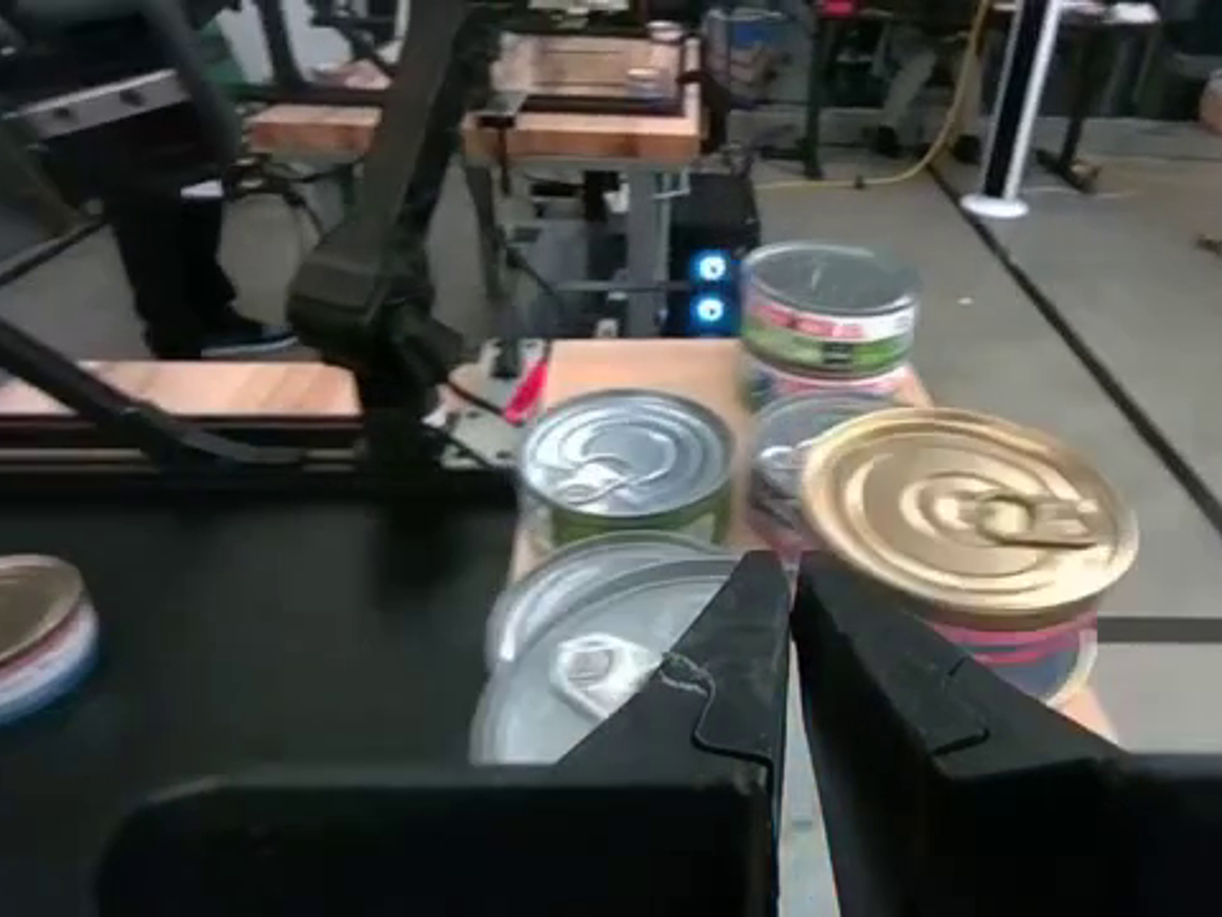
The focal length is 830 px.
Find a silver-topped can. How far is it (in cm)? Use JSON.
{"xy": [581, 569], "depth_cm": 26.6}
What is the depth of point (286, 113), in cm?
143.4
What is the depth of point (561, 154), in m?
1.45
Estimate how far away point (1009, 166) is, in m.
3.69
